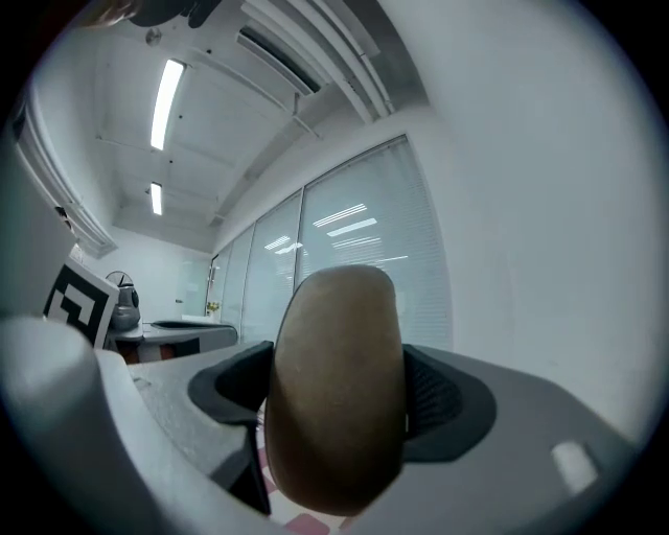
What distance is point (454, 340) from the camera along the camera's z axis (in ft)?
1.869

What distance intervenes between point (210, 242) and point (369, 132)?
4824 mm

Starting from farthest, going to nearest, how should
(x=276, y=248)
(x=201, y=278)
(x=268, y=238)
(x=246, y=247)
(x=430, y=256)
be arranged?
1. (x=201, y=278)
2. (x=246, y=247)
3. (x=268, y=238)
4. (x=276, y=248)
5. (x=430, y=256)

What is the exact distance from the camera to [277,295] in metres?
1.458

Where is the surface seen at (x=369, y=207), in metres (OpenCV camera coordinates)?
(0.230, -0.415, 1.024)

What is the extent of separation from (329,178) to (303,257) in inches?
30.86

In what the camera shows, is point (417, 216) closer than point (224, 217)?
Yes

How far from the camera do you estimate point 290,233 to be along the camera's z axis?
1.546 m

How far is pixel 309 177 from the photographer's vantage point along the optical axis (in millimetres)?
1557

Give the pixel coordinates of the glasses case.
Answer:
(337, 392)

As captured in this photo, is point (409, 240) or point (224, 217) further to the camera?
point (224, 217)

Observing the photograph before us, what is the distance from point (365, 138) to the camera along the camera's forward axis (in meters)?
1.175

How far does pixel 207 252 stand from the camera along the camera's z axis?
3.785 m

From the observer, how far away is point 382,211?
95.9 centimetres

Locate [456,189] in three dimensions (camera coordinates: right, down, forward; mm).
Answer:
(647, -423, 675)

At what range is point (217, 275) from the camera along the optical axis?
10.154ft

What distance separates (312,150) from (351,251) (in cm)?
154.9

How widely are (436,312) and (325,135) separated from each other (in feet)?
7.047
